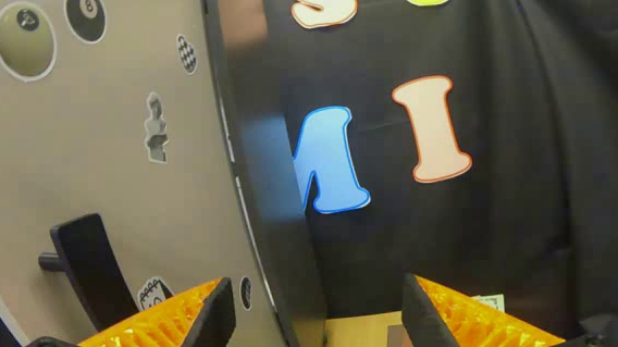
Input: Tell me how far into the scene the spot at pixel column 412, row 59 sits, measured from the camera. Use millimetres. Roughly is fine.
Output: approximately 907 millimetres
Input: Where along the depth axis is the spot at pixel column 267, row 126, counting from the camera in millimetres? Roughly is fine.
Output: approximately 576 millimetres
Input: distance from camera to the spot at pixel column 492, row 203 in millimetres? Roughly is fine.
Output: approximately 885 millimetres
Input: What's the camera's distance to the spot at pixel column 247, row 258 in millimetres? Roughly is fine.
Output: approximately 427 millimetres
